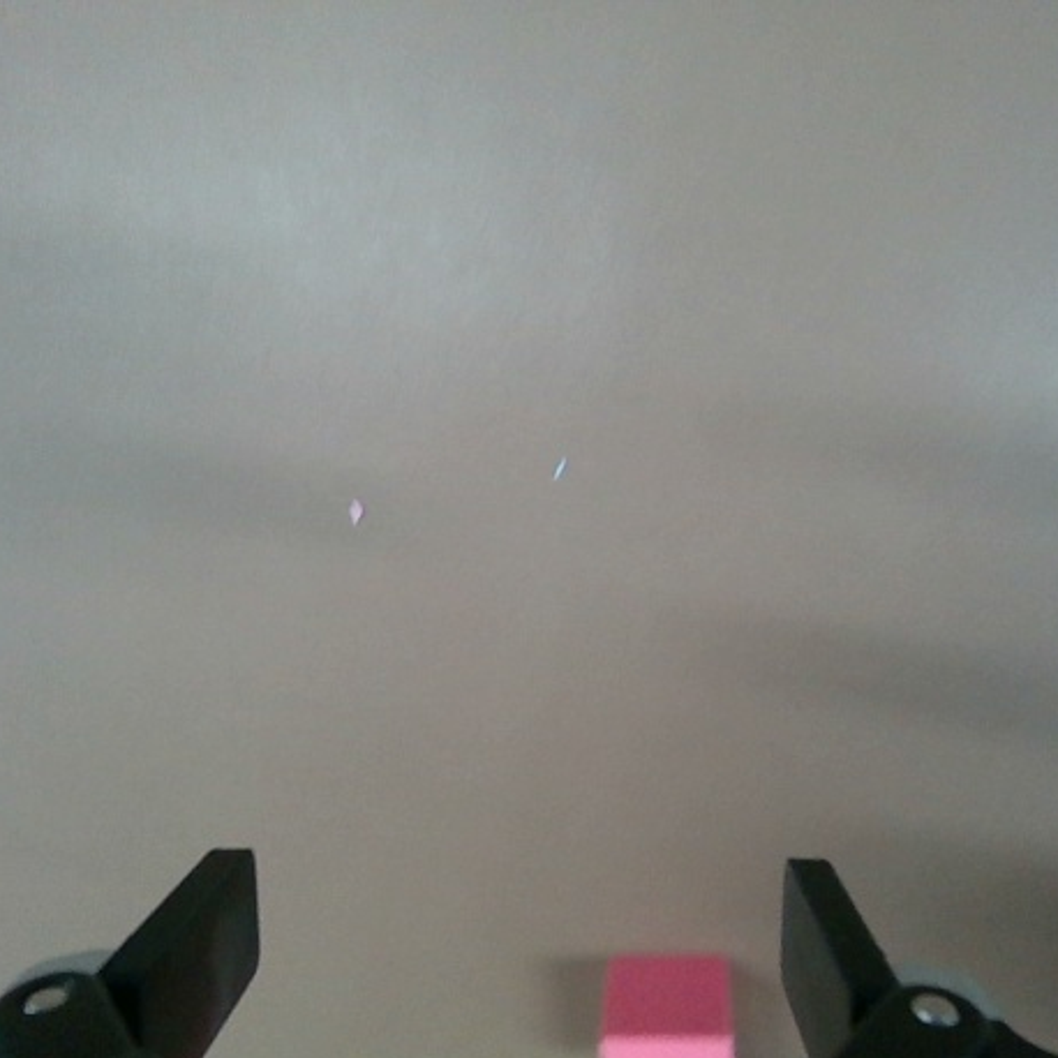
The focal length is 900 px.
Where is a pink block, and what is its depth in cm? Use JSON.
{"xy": [664, 1033], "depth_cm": 41.4}
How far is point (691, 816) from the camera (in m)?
0.443
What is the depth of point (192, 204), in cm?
39.3
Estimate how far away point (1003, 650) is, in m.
0.405
